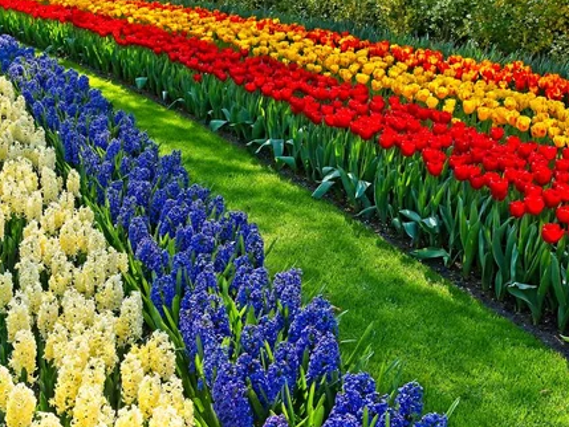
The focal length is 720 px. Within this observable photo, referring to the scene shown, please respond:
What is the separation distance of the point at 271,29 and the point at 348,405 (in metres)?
8.87

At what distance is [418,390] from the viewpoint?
255 cm

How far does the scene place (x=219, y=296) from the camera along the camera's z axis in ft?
10.6

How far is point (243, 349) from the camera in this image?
2.96m

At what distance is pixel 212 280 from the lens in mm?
3373

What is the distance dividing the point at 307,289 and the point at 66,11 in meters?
9.99

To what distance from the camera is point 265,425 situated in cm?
236

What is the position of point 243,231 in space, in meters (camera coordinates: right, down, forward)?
(-0.23, 0.10, 4.04)

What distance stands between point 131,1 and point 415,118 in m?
10.2

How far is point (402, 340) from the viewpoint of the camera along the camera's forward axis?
4.10 meters

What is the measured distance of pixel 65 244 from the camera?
12.8ft

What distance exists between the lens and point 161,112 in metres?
8.26

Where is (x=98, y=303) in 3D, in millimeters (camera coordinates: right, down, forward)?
(-888, 428, 3426)

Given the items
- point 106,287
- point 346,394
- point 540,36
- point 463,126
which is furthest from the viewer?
point 540,36

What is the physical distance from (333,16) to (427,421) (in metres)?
12.6

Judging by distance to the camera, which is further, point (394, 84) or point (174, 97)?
point (174, 97)

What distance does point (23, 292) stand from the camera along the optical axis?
338cm

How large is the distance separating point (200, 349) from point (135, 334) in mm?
358

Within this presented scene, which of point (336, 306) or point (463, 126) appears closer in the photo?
point (336, 306)

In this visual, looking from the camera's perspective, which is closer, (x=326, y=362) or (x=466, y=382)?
(x=326, y=362)

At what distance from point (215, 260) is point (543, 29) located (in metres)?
8.16

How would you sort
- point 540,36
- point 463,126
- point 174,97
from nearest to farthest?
point 463,126 < point 174,97 < point 540,36

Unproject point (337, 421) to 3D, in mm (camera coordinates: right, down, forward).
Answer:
(169, 660, 2287)
